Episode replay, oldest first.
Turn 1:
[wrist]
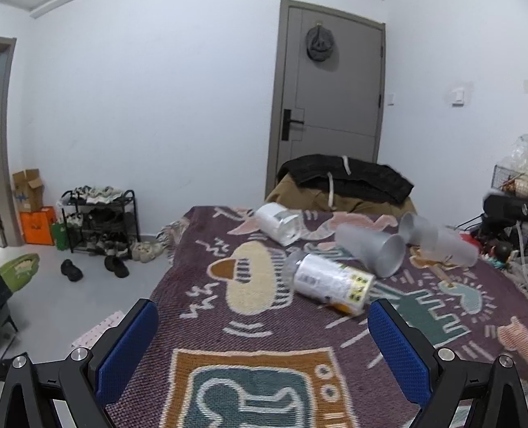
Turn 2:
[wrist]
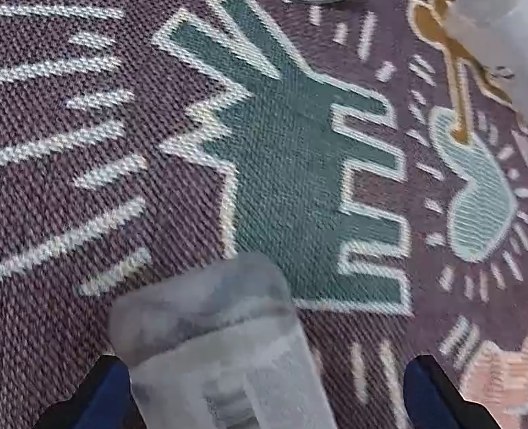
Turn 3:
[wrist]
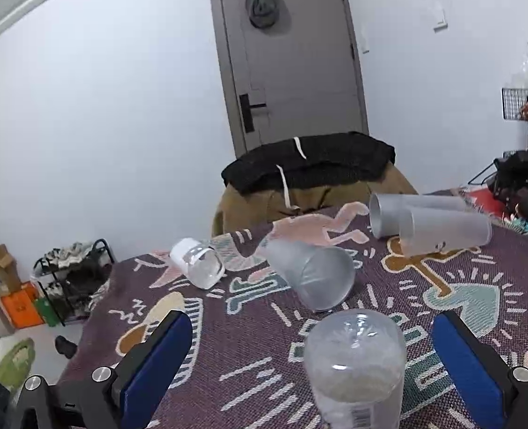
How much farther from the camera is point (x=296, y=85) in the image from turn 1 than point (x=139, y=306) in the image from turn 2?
151.1 cm

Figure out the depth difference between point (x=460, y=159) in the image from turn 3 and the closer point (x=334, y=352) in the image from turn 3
84.1 cm

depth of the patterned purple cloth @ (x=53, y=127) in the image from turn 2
15.5 cm

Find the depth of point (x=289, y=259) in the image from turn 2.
19.2 cm

